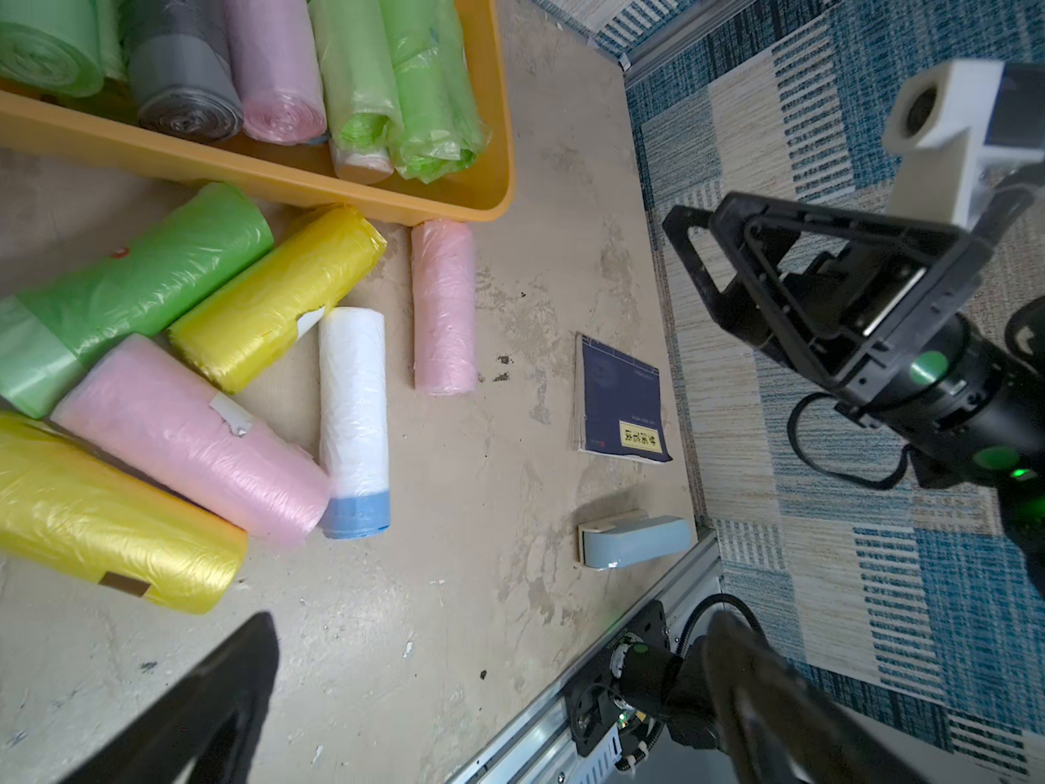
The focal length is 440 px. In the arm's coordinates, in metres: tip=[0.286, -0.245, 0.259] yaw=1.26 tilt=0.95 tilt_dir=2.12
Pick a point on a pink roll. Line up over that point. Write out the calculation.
Pink roll: pixel (146, 409)
Spot straight below the gripper: (248, 535)
Error right in the image ≈ -0.053 m
Error up in the image ≈ 0.060 m
Image right, in the arm's axes = (cos(yaw), sin(yaw)) = (cos(1.26), sin(1.26)) = (0.306, 0.952)
Image up, in the arm's axes = (-sin(yaw), cos(yaw)) = (-0.952, 0.306)
Move = error right * image right + error up * image up = -0.053 * (0.306, 0.952) + 0.060 * (-0.952, 0.306) = (-0.073, -0.032) m
New position = tip + move = (0.286, -0.245) + (-0.073, -0.032) = (0.213, -0.277) m
Length of the move = sqrt((-0.073)^2 + (-0.032)^2) = 0.080 m
Lined up already (within 0.02 m)? 0.080 >= 0.02, so no
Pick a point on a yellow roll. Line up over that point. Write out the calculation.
Yellow roll: pixel (7, 485)
Spot straight below the gripper: (248, 535)
Error right in the image ≈ -0.095 m
Error up in the image ≈ 0.026 m
Image right, in the arm's axes = (cos(yaw), sin(yaw)) = (cos(1.26), sin(1.26)) = (0.306, 0.952)
Image up, in the arm's axes = (-sin(yaw), cos(yaw)) = (-0.952, 0.306)
Move = error right * image right + error up * image up = -0.095 * (0.306, 0.952) + 0.026 * (-0.952, 0.306) = (-0.054, -0.082) m
New position = tip + move = (0.286, -0.245) + (-0.054, -0.082) = (0.232, -0.327) m
Length of the move = sqrt((-0.054)^2 + (-0.082)^2) = 0.098 m
Lined up already (within 0.02 m)? 0.098 >= 0.02, so no
